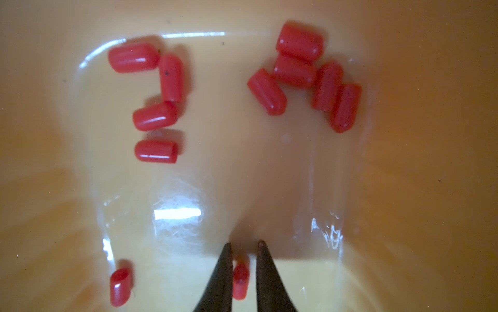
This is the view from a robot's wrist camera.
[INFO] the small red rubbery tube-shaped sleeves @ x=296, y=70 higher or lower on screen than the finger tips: higher
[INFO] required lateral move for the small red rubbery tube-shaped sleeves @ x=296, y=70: right
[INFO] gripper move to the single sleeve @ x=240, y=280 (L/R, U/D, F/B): left: 0.3 cm, then down: 1.4 cm, then back: 0.5 cm
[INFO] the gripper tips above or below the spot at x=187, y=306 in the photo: above
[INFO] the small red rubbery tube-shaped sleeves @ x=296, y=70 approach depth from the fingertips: 1.5 cm
